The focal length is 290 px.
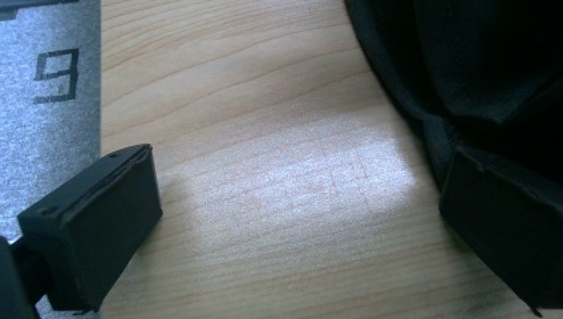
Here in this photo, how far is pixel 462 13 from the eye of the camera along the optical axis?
0.321 feet

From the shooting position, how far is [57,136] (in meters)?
0.79

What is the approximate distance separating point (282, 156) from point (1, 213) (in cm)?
93.0

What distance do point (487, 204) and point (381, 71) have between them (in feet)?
0.22

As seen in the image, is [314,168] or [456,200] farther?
[314,168]

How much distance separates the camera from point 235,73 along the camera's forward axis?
0.400ft

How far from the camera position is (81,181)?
66 millimetres

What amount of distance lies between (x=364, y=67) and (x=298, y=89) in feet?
0.10

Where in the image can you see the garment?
(466,68)

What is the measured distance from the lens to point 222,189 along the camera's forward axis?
0.10 meters

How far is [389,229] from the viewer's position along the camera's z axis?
9.9 cm

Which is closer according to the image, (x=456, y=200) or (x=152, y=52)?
(x=456, y=200)

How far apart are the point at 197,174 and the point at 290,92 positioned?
0.05 meters

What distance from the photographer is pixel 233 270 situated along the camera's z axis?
9.5cm

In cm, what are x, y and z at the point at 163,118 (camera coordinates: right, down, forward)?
(-4.7, -1.6, 11.5)

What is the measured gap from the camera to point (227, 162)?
10.8 cm

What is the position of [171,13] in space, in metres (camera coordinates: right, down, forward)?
(-0.052, -0.069, 0.135)

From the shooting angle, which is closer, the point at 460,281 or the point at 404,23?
the point at 460,281
